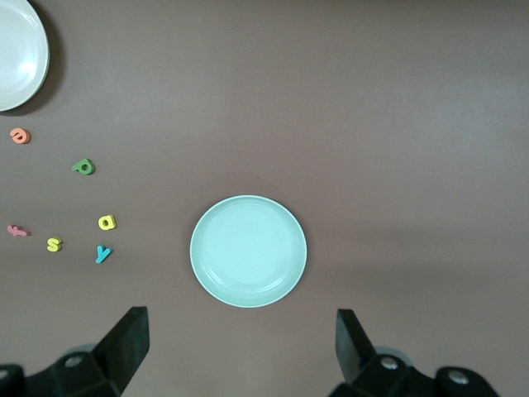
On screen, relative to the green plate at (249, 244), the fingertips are lower.
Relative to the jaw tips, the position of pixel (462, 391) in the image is lower.
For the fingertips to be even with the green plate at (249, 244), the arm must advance 15 in.
